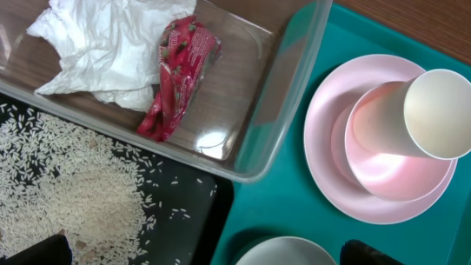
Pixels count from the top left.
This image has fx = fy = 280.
Would a 30cm advance of the TCP along its approach vector fall short of the white napkin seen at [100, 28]? Yes or no?
no
Looking at the image, is the pink plate seen at [371, 70] situated on the gripper's left or right?
right
Is the white cup or the black tray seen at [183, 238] nearer my end effector?
black tray
What direction, left or right, puts the gripper in line with the white napkin?
left
Which side would I find the red wrapper on relative to my fingers, left or right?
left
Measured only along the gripper's pointing direction, how far away from the fingertips is the pink plate seen at [371, 70] (centimetres)? A rough figure will do. Leave out the unit.
26
you need to point at the red wrapper - up or down in your camera picture?
up
